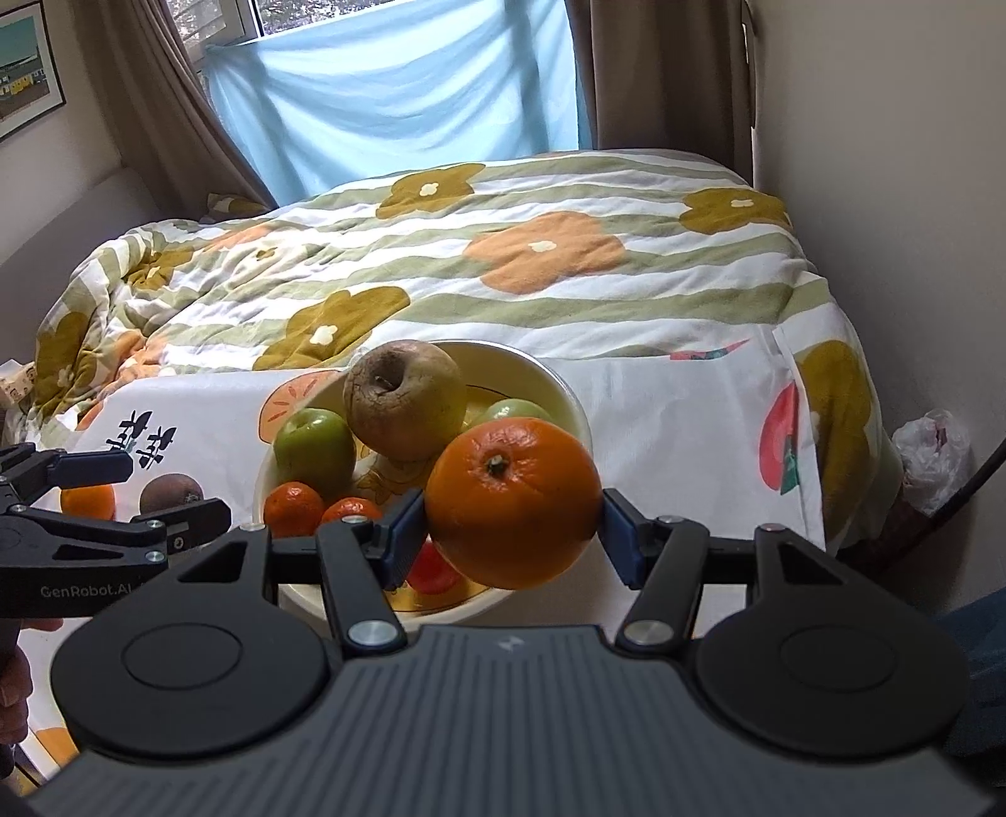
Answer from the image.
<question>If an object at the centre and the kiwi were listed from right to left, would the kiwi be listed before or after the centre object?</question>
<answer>After.</answer>
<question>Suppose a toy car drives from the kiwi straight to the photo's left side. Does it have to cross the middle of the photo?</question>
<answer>No.</answer>
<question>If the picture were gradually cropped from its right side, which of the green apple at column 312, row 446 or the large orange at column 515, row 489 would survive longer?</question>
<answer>The green apple.</answer>
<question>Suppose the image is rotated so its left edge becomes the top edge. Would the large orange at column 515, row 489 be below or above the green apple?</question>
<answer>Below.</answer>
